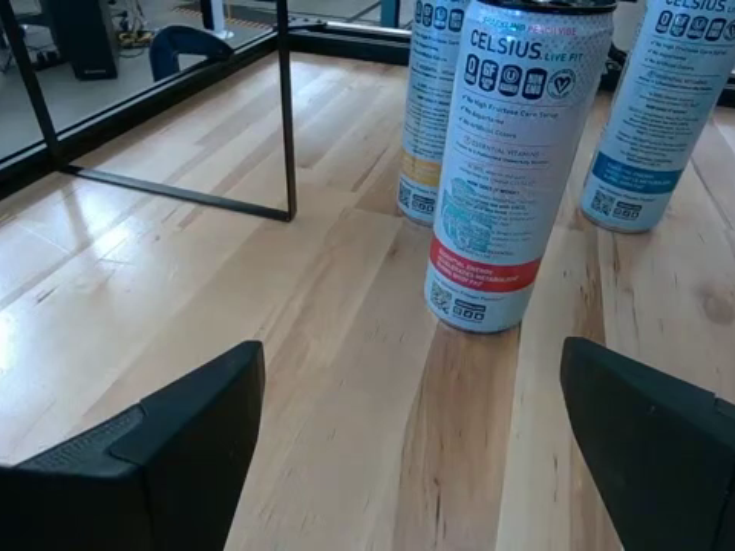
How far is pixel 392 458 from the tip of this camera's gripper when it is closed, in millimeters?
112

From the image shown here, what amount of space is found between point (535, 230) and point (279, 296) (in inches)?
5.60

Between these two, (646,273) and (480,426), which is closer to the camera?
(480,426)

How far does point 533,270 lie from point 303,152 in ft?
0.833

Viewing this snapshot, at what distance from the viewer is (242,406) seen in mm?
90

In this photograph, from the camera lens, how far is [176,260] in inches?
11.98

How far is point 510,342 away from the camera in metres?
0.261

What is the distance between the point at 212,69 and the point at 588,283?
466 mm

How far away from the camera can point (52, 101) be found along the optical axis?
276.7 centimetres

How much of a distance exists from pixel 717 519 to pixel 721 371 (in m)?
0.232

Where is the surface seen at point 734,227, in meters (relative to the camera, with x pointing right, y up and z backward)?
(0.269, 0.035, -0.360)

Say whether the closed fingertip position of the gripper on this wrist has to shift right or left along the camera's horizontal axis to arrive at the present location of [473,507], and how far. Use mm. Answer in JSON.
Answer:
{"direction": "right", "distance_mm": 31}

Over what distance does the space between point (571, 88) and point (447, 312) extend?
0.125 metres

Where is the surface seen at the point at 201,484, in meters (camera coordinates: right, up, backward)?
(-0.025, -0.032, -0.074)

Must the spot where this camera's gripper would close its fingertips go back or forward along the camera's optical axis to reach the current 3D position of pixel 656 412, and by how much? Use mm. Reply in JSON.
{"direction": "back", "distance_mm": 35}

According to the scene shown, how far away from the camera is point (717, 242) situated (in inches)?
13.58

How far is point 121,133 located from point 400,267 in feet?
0.996

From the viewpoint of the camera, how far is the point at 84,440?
0.210ft

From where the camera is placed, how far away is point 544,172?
0.205 metres

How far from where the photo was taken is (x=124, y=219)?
0.337m

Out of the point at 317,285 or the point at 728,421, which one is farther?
the point at 317,285

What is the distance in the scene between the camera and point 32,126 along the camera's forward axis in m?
2.468

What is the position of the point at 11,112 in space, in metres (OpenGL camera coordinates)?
(-1.873, 0.858, -2.585)

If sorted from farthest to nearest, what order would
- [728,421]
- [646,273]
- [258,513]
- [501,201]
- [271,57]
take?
[271,57] > [646,273] > [501,201] > [258,513] > [728,421]

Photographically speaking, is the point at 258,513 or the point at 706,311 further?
the point at 706,311

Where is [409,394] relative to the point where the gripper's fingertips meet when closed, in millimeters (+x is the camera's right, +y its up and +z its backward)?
(10, -36, -123)

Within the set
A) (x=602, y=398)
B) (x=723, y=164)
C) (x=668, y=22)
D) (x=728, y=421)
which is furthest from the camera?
(x=723, y=164)
